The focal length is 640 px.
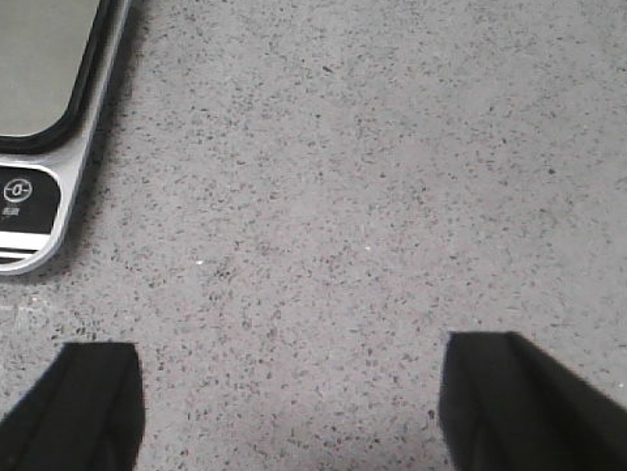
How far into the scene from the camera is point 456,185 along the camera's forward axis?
12.54 inches

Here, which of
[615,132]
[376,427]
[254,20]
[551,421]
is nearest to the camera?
[551,421]

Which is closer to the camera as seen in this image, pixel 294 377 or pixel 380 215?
pixel 294 377

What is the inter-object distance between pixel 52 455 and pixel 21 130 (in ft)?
0.755

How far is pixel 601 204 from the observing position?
319 mm

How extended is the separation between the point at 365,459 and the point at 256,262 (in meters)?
0.094

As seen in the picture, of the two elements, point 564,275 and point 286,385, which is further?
point 564,275

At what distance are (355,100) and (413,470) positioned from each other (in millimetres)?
185

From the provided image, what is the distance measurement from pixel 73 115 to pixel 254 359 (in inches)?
5.35

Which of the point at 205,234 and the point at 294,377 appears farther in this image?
the point at 205,234

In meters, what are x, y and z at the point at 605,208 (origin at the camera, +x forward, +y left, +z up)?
(0.317, -0.139, 0.013)

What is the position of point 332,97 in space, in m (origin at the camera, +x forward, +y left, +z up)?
(0.342, -0.010, 0.074)

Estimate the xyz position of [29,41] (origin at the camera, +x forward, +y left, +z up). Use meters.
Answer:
(0.299, 0.136, 0.093)

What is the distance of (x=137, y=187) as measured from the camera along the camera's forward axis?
30.4 cm

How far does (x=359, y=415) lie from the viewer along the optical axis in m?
0.260

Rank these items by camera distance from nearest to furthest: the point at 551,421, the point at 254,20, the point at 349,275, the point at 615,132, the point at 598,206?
the point at 551,421 < the point at 349,275 < the point at 598,206 < the point at 615,132 < the point at 254,20

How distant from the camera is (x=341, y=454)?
0.252 metres

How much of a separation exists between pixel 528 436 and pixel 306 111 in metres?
0.266

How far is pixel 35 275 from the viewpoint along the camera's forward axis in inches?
10.96

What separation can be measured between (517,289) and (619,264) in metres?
0.050

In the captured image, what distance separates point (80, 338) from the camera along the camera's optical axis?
0.266 m

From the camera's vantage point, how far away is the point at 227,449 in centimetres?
24.9

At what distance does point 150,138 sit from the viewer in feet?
1.049
